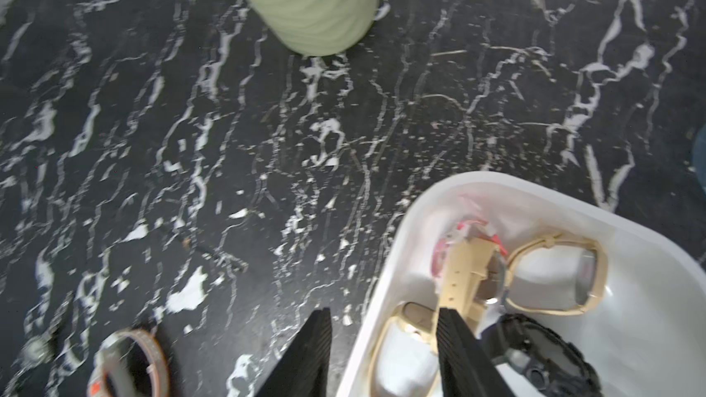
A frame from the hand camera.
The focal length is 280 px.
The side of the gripper that the orange-and-white-strap watch seen at <108, 365> is on is the left.
To grasp the cream strap seen at <560, 238>, the jaws have to slide right.
The cream strap seen at <560, 238> has a depth from the camera of nineteen centimetres.
